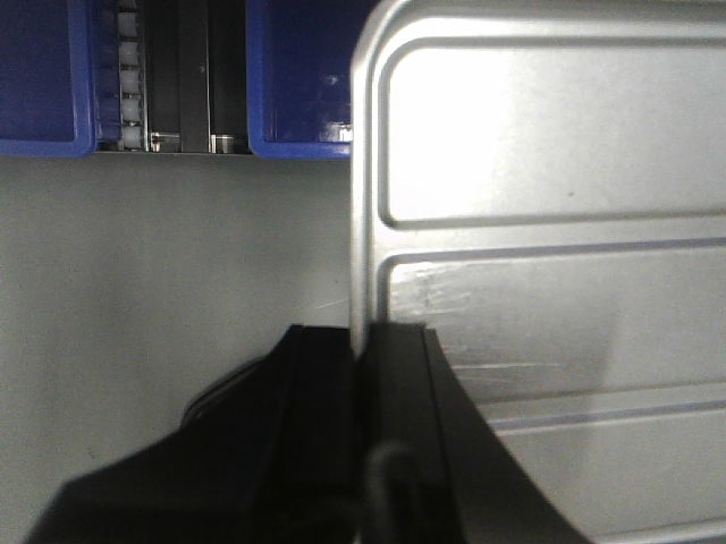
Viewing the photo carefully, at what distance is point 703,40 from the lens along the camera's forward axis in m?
0.122

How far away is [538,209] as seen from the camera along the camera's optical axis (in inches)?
4.89

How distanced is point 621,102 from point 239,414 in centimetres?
10.1

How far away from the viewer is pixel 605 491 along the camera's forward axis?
0.145 m

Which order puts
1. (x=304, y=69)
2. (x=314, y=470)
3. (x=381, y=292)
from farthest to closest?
1. (x=304, y=69)
2. (x=381, y=292)
3. (x=314, y=470)

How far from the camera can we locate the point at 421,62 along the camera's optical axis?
0.377ft

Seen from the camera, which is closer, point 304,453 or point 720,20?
point 304,453

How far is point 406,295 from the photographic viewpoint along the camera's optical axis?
0.407 ft

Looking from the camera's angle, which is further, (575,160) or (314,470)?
(575,160)

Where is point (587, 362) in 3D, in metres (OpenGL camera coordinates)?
(0.056, -0.028, -0.134)

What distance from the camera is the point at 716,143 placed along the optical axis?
0.127 metres

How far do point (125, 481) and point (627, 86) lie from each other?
0.120 metres

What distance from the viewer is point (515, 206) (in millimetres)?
124

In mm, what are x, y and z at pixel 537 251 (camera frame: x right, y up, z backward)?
(42, -1, -126)

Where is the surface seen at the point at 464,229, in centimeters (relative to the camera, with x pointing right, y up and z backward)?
(2.5, 0.4, -12.3)

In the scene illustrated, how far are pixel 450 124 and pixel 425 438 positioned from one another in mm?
67

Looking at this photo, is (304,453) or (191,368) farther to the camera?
(191,368)

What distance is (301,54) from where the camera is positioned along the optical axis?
2.452 ft

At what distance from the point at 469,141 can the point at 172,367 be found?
0.877 m

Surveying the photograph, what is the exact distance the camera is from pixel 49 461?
35.78 inches

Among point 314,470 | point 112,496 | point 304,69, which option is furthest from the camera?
point 304,69

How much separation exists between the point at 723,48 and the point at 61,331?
98.1 cm

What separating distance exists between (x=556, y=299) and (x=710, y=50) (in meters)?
0.064
